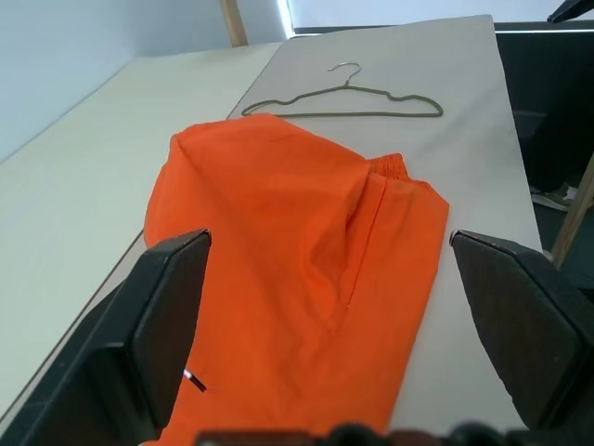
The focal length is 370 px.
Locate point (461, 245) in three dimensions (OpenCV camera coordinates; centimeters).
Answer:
(4.6, 0.6, 10.1)

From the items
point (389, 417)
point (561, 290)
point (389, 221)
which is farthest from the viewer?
point (389, 221)

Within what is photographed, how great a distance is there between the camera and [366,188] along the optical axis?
334 millimetres

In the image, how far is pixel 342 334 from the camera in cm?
25.4

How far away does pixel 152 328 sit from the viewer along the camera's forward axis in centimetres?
6.4

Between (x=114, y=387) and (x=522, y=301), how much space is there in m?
0.079

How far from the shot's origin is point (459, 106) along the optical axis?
0.448 meters

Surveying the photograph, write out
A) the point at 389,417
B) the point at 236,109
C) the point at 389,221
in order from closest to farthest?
the point at 389,417 → the point at 389,221 → the point at 236,109

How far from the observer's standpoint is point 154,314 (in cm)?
6.5

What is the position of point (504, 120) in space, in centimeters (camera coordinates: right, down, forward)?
(23.5, -11.6, 40.9)

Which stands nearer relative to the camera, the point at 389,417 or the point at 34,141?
the point at 389,417

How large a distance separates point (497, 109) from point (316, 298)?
1.078 ft

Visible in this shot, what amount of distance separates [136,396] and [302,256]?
9.29 inches

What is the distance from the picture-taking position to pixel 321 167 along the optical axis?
0.336 meters

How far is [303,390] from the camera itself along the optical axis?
0.239 m

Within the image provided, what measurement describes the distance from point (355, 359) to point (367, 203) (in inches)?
5.43

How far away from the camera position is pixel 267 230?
308 mm

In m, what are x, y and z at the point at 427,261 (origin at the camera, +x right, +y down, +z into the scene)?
(0.102, 0.030, 0.285)

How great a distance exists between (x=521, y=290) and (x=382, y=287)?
0.207m

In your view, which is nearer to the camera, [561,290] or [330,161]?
[561,290]

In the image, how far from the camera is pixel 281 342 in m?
0.259

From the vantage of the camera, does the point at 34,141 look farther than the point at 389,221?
Yes

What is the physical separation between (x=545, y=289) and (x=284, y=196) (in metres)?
0.256
